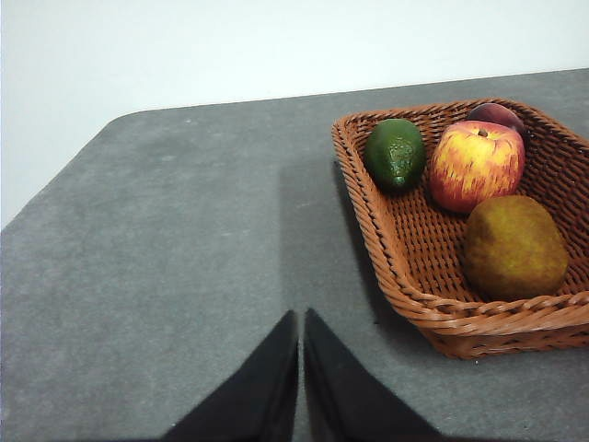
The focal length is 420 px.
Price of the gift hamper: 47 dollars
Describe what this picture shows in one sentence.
A brown woven basket holding several pieces of fruit, including a red-and-yellow apple, sits on a grey tabletop.
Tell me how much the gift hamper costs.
The gift hamper costs 47 dollars.
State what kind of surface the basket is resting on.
A flat grey tabletop
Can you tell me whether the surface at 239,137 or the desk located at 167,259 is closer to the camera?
the desk located at 167,259
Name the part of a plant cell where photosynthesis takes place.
The chloroplast
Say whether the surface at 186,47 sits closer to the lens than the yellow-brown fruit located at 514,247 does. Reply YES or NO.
NO
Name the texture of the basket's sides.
Woven wicker
